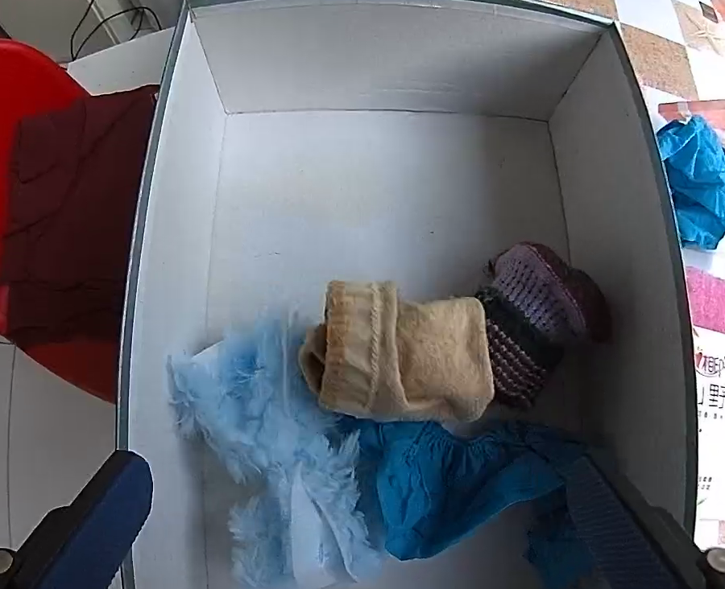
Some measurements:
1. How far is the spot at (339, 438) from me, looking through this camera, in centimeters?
20.7 centimeters
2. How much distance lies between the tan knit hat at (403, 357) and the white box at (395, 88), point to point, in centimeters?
15.9 centimeters
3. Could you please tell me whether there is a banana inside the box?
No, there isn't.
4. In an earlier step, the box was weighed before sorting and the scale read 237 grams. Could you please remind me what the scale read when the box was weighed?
237 grams
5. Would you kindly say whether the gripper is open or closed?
It is open.
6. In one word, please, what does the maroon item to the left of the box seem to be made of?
Fabric
